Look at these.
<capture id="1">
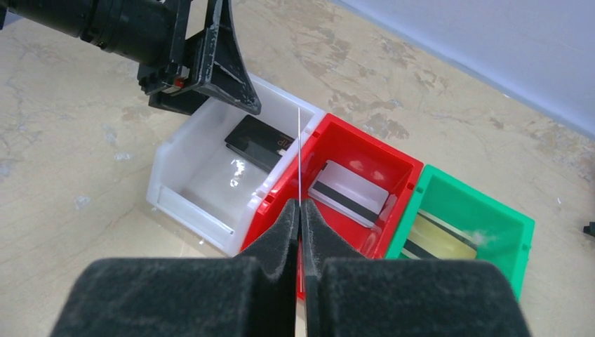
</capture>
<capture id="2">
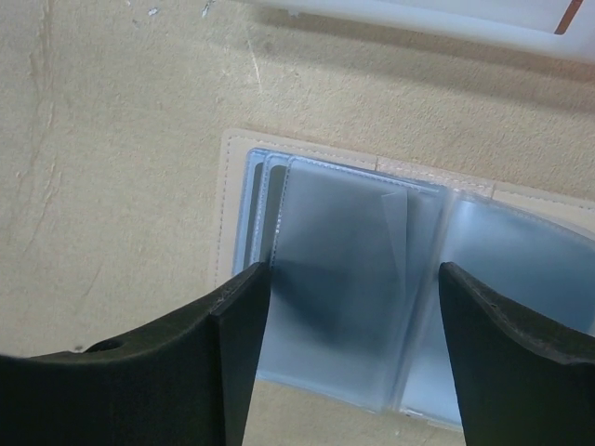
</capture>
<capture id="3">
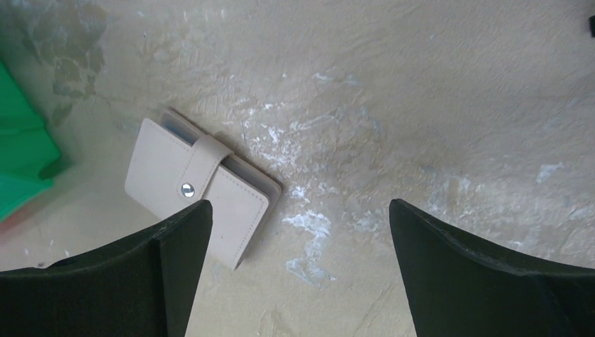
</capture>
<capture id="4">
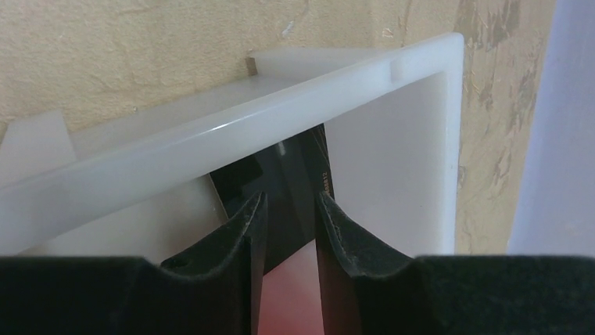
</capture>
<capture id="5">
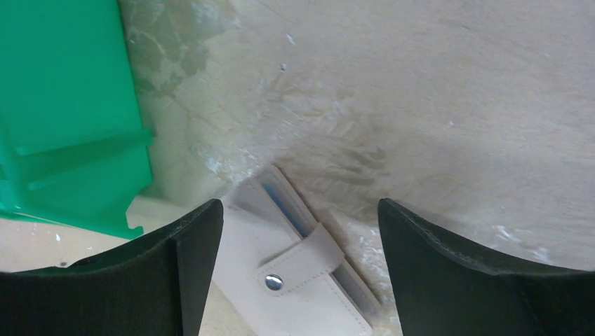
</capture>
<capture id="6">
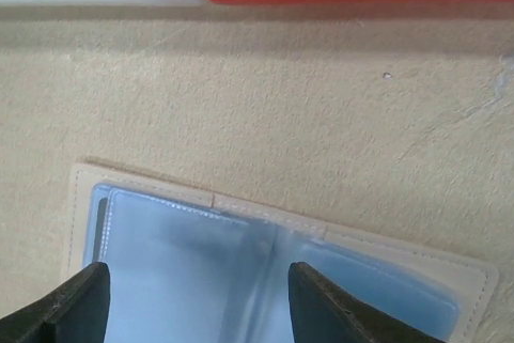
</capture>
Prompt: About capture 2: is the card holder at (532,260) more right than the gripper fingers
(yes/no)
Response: Yes

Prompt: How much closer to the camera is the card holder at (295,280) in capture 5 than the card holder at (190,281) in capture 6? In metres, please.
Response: 0.028 metres

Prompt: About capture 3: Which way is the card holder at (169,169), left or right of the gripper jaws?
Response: Left

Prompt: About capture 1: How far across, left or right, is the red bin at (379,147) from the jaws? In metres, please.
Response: 0.083 metres right

